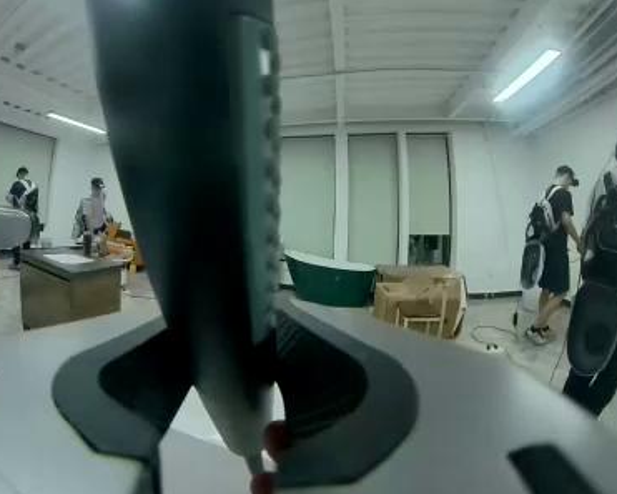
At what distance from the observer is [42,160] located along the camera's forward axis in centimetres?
327.0

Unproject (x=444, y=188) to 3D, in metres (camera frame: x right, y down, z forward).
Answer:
(2.191, -0.812, 3.880)

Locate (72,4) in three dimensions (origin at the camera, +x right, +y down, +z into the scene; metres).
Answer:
(-1.851, -1.897, 0.800)

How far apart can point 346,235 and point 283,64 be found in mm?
2649

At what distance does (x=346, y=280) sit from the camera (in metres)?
3.51

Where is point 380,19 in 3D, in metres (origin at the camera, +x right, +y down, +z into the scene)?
(0.763, -1.892, 1.653)

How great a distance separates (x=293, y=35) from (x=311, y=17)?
29.8 centimetres

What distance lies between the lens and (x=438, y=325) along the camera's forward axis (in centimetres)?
251.6

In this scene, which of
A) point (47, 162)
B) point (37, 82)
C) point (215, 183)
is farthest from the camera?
point (47, 162)

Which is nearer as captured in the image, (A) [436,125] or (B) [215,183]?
(B) [215,183]

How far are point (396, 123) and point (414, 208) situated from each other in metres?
1.36

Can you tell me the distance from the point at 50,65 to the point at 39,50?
37.6 cm

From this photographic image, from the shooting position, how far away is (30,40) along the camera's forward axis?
963 millimetres

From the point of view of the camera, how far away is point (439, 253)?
4.06m

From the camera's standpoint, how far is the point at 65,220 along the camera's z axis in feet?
13.22

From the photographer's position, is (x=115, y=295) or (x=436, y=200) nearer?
(x=115, y=295)

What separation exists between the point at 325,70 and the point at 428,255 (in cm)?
314.9

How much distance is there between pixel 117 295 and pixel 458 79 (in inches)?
170.57

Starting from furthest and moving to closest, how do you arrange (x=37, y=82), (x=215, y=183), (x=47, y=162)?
(x=47, y=162) > (x=37, y=82) > (x=215, y=183)

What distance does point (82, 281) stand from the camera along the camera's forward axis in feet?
4.25

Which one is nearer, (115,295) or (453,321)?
(115,295)

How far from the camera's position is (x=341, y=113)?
337.4cm

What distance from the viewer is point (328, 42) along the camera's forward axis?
198.9cm
